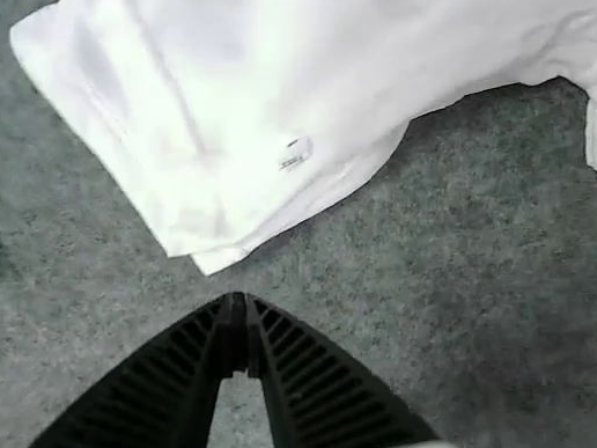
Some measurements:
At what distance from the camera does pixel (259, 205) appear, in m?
0.19
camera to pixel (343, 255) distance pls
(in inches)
9
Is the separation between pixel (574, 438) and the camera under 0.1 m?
nope
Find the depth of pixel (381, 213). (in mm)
216
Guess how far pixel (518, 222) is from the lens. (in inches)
8
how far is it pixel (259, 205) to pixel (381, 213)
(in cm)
5
